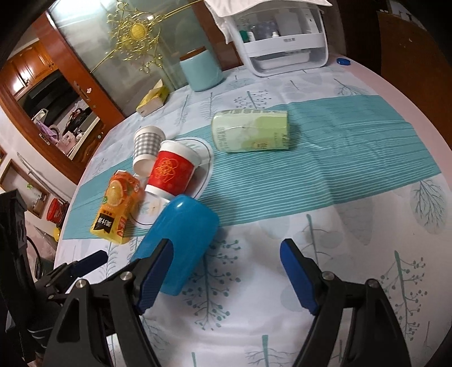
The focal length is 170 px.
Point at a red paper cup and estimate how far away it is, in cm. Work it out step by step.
Position in the image: (176, 163)
Edge pixels: (164, 198), (184, 144)
Size in pixels = sqrt((184 - 164)^2 + (198 - 144)^2) = 58 px
Physical size: about 7.6 cm
Depth = focal length * physical size / size in pixels = 170 * 7.6 / 58 = 22.3 cm
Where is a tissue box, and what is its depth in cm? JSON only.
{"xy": [154, 100], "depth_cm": 50.2}
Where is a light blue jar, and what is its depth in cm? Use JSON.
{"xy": [203, 73], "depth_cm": 41.7}
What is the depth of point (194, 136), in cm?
33.6
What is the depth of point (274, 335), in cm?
12.3
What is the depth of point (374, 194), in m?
0.153
